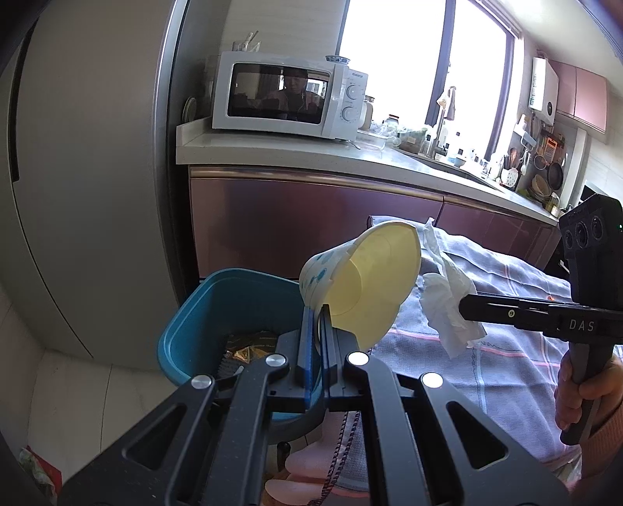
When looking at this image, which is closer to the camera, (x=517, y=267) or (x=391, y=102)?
(x=517, y=267)

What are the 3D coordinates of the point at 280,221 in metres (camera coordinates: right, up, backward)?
(-0.083, 0.074, -0.581)

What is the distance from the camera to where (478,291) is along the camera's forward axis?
0.968 feet

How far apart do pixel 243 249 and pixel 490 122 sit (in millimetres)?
1948

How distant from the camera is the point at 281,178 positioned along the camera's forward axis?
20.47 inches

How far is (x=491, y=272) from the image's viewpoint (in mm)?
366

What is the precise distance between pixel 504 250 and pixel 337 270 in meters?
1.254

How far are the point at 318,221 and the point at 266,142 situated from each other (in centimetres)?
24.0

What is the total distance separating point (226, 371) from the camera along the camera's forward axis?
0.351 meters

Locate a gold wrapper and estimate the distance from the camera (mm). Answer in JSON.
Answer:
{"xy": [250, 350], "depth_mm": 350}

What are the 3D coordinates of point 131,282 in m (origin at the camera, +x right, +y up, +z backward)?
(-0.451, -0.078, -0.462)

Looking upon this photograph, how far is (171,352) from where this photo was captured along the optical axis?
22.1cm

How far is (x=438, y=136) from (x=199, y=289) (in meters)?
1.283

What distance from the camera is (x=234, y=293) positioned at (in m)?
0.349

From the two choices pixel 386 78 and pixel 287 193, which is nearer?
pixel 287 193

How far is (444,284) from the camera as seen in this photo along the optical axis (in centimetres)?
15.7

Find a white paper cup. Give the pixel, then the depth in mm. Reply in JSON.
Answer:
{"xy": [361, 283], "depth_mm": 160}

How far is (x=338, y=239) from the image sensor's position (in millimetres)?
652

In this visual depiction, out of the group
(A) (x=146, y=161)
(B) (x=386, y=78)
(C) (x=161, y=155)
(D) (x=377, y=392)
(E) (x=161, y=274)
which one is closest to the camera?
(D) (x=377, y=392)

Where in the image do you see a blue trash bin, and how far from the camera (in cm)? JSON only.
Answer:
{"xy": [203, 311], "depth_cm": 30.2}

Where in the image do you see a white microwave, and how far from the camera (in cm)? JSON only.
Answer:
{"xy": [284, 97], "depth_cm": 58.1}

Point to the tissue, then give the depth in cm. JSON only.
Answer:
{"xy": [447, 307], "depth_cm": 15.3}

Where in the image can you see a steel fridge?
[97, 175]
